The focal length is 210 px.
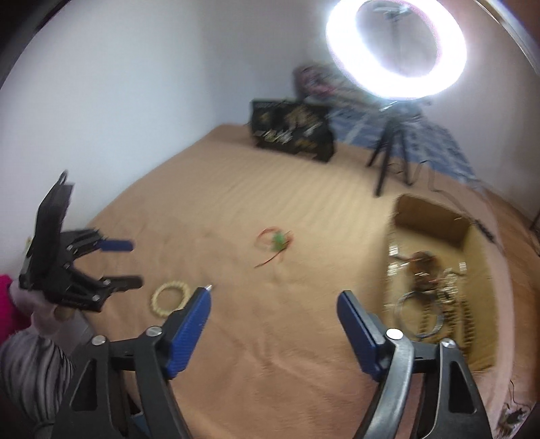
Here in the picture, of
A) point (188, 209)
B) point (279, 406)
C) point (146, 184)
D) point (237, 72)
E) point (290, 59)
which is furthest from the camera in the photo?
point (290, 59)

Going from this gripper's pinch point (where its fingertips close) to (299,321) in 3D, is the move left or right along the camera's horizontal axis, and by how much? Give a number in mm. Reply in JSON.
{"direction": "right", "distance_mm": 32}

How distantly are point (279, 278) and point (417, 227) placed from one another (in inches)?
10.16

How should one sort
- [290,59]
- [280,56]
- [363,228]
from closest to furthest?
1. [363,228]
2. [280,56]
3. [290,59]

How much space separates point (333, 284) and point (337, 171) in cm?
30.3

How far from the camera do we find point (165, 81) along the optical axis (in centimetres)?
44.6

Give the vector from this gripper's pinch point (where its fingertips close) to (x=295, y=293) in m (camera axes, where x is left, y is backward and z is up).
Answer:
(-0.029, -0.129, -0.039)

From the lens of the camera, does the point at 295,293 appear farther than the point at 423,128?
No

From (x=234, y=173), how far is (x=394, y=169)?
0.418 metres

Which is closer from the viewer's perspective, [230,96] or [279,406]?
[279,406]

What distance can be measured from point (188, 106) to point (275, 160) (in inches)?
15.10

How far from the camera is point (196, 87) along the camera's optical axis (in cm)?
54.8

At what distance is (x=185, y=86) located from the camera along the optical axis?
0.511 metres

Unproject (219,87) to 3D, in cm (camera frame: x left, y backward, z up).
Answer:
(19.8, -62.5, 55.5)

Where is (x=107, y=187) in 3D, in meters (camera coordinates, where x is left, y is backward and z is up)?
(0.467, -0.443, 0.134)

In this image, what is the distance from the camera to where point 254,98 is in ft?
2.646

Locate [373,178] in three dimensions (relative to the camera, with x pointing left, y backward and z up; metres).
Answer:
(-0.240, -0.437, 0.133)

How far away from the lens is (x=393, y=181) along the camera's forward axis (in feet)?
1.402

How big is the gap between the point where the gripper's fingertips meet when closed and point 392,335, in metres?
0.079

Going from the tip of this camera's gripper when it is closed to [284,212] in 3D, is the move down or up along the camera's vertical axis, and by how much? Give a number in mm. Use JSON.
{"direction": "up", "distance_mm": 75}

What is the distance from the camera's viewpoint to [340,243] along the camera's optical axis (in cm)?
30.7

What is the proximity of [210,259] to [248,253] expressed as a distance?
60 millimetres

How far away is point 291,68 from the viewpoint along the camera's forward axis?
0.904 m

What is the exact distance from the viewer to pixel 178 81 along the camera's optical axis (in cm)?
48.2

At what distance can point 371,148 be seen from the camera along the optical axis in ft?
1.920

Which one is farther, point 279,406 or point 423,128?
point 423,128

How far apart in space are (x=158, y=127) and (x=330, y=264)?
0.615 meters
